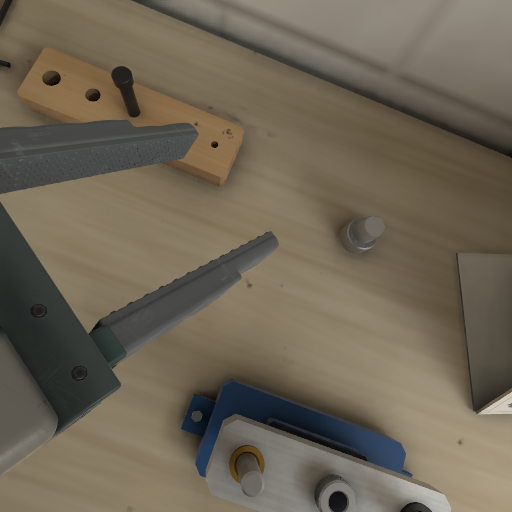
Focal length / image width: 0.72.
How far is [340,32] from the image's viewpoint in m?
0.440

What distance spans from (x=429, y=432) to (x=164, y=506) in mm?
300

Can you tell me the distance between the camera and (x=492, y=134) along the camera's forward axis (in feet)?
1.658

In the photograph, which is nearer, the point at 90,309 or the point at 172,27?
the point at 90,309

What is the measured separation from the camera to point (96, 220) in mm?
427

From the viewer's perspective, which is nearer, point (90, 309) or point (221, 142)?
point (90, 309)

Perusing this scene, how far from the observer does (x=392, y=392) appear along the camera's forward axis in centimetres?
43.0

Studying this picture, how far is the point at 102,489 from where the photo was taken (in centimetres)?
37.3

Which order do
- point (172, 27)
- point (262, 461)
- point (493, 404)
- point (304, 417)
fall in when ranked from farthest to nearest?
point (172, 27), point (493, 404), point (304, 417), point (262, 461)

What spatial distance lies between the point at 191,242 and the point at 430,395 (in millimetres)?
332

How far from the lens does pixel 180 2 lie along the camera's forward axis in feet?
1.580

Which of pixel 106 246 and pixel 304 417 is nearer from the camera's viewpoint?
pixel 304 417

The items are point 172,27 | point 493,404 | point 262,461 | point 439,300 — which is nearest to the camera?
point 262,461

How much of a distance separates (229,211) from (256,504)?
29.6 cm

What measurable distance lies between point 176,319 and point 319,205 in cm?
33.9

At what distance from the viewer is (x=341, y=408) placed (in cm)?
41.9

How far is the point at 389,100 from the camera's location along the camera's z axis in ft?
1.683

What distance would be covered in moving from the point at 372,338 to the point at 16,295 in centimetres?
39.5

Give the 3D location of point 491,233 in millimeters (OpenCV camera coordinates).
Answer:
(310, -30, 489)

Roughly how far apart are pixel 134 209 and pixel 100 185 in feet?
0.161

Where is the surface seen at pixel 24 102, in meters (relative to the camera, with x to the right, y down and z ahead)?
(-0.267, -0.177, 0.428)

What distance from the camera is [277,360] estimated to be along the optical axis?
0.421 m

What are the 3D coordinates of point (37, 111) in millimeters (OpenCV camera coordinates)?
(-258, -171, 439)
